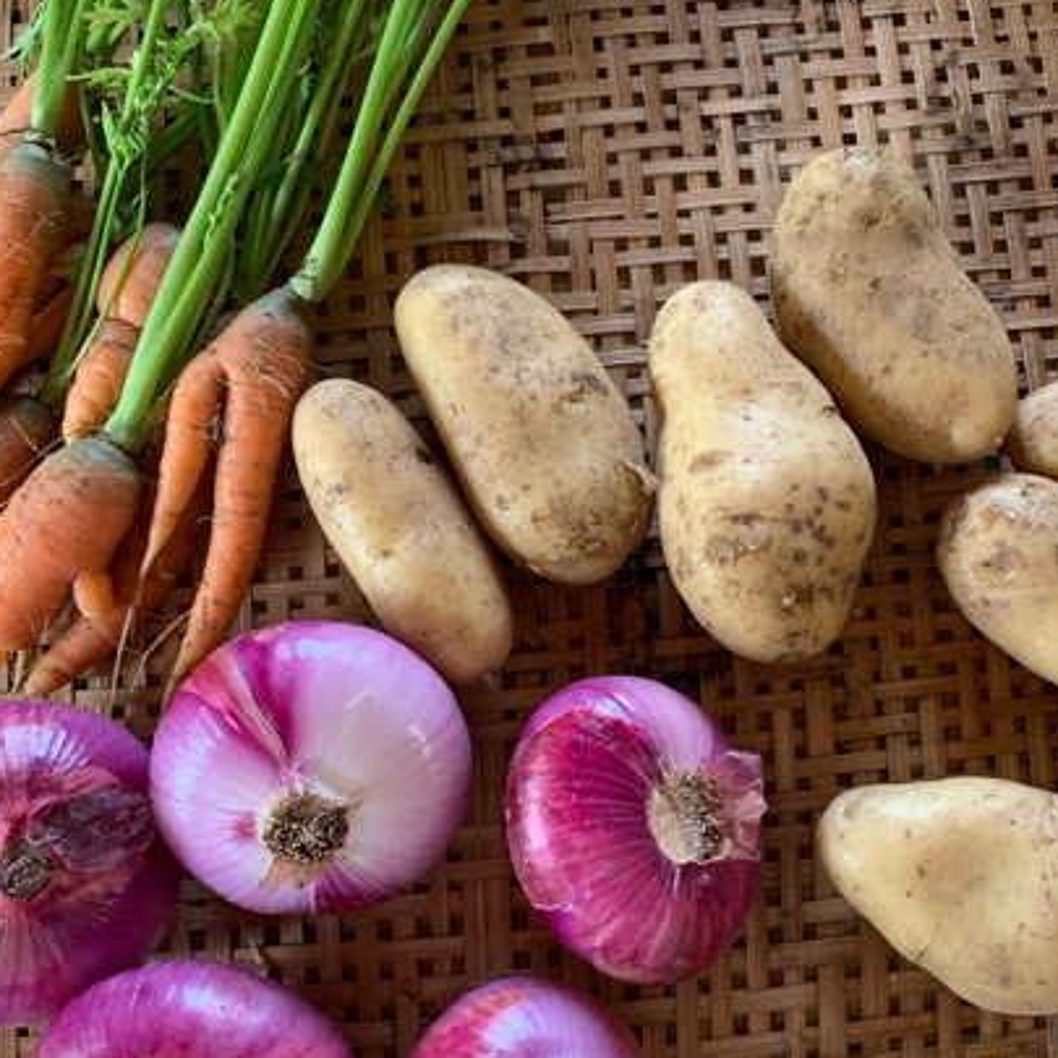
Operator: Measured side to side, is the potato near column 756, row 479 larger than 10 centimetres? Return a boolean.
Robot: False
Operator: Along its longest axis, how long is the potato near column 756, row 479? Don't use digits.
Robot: Nine centimetres.
